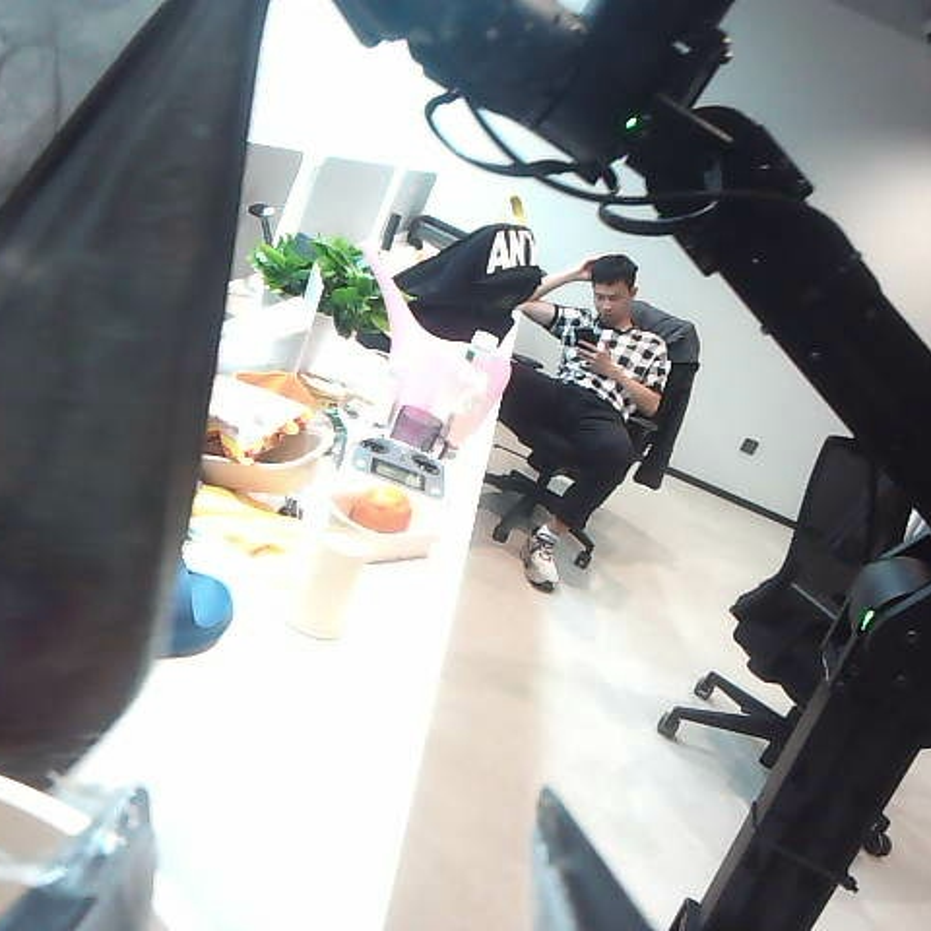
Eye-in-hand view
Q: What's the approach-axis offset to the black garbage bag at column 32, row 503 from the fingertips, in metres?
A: 0.25 metres
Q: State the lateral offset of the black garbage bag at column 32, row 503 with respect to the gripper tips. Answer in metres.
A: Left by 0.16 metres
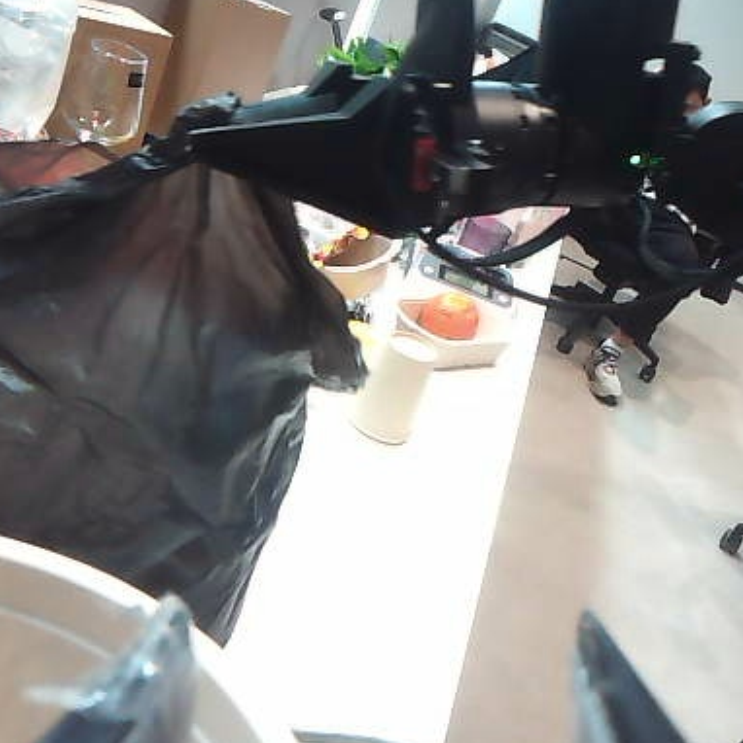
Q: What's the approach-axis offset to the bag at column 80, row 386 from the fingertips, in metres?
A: 0.24 metres
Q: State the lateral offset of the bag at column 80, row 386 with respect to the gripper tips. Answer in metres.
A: Left by 0.16 metres
